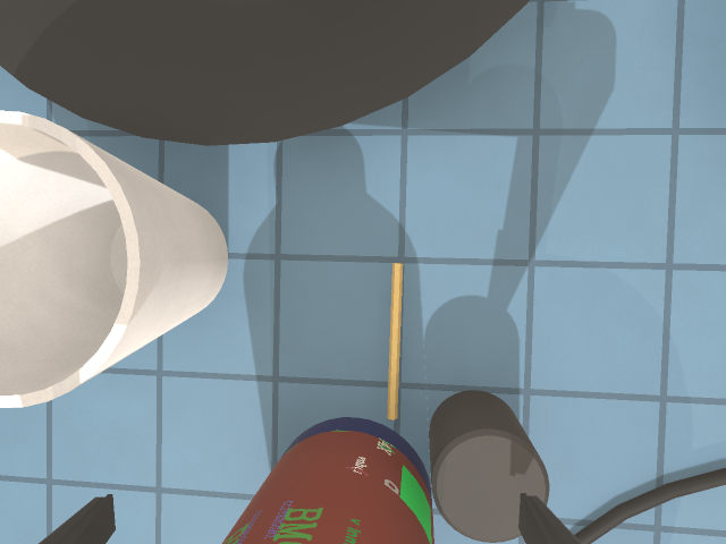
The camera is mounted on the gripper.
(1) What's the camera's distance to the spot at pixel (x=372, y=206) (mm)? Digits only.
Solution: 193
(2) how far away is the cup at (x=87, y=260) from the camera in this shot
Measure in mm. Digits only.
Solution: 190
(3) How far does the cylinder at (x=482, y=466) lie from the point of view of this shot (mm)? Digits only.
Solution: 147
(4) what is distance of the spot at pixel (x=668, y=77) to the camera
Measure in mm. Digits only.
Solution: 180
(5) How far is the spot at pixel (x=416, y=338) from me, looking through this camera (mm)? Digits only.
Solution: 193
